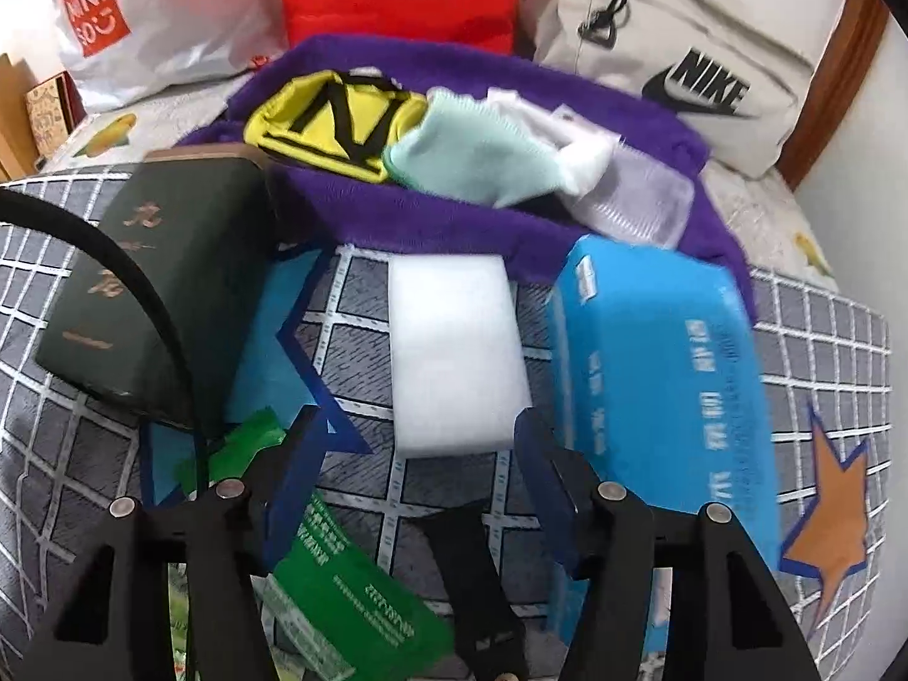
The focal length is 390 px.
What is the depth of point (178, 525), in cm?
6.1
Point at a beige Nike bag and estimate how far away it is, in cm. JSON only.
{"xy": [638, 25], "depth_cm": 22.0}
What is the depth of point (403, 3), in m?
0.257
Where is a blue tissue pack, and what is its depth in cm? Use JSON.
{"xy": [655, 365], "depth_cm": 11.2}
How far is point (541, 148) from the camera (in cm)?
15.7
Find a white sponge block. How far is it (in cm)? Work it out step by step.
Pixel: (460, 382)
Edge pixels: (391, 357), (522, 351)
Span in the image = √((522 - 391)² + (357 - 351)²) = 131 px
Physical span ≈ 4.8 cm
Distance from the camera = focal length × physical span / span in the image = 390 × 4.8 / 131 = 14.3 cm
